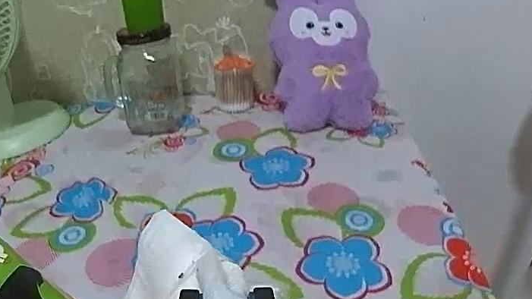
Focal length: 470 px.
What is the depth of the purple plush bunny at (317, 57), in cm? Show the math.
Real size ≈ 12.0 cm
Edge pixels: (278, 62), (367, 52)
Size in pixels = √((367 - 278)² + (62 - 52)²) = 90 px
Depth = focal length · real size / size in pixels = 470 · 12.0 / 90 = 62.7 cm
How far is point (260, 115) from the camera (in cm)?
65.2
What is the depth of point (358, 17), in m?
0.60
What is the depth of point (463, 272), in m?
0.36
